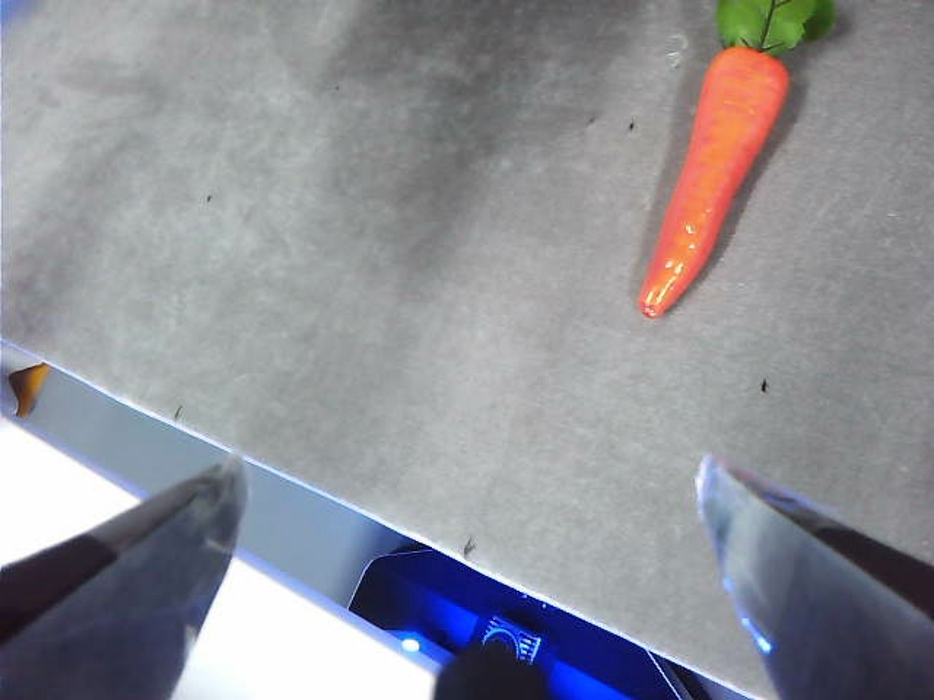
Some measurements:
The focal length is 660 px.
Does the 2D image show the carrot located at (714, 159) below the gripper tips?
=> no
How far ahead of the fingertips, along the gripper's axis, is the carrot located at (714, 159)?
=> approx. 21.5 cm
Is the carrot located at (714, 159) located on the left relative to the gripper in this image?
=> no
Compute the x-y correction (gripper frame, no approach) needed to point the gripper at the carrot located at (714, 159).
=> 11.4 cm to the right; 4.2 cm up
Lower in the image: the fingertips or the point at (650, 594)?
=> the point at (650, 594)
